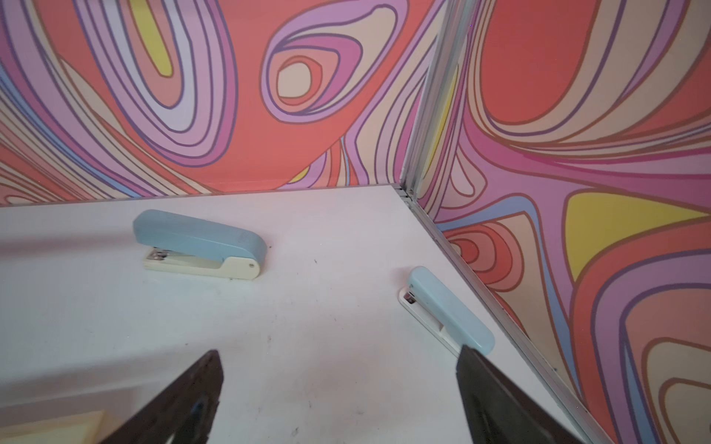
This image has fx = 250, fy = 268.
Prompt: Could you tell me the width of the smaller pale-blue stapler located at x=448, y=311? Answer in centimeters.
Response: 4.9

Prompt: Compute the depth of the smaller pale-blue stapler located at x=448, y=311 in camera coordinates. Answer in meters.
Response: 0.266

